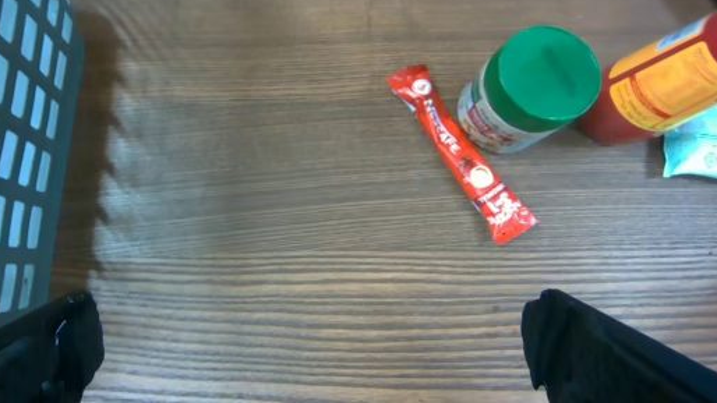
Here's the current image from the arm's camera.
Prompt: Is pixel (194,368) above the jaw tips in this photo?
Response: No

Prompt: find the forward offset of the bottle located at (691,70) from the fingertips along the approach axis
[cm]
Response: About 18.4cm

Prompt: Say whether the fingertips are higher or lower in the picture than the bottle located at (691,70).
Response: Lower

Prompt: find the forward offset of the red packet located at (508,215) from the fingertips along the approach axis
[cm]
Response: About 20.7cm

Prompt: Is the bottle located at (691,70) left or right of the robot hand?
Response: Right

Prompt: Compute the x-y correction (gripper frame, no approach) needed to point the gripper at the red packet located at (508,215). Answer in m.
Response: Right: 0.139m and down: 0.114m

